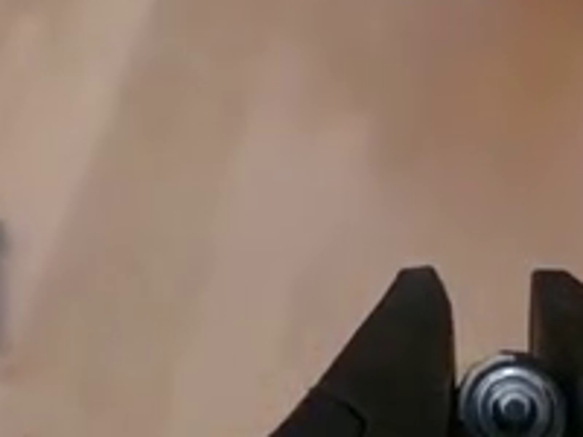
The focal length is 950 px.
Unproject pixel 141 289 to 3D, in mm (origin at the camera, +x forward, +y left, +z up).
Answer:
(303, 45, -22)

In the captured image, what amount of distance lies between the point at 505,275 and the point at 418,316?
0.214 meters

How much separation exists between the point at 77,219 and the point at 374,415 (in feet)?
0.839

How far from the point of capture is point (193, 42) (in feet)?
1.157

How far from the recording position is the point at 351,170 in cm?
32.3

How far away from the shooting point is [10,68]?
0.349 meters

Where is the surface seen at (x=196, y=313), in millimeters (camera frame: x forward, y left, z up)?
(299, 28, -29)

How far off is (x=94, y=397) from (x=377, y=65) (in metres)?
0.151

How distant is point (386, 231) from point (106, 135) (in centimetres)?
10.2

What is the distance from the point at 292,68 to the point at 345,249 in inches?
3.01

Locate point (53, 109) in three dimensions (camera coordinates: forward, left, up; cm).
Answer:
(33.9, 8.1, 3.9)

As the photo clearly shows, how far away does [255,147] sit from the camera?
12.94 inches

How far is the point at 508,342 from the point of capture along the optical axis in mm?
289

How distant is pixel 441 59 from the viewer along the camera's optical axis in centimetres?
34.4

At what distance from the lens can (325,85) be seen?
0.341 m

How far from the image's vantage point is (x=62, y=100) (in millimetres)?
341

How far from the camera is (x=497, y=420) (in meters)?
0.090

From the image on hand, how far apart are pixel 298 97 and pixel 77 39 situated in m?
0.085
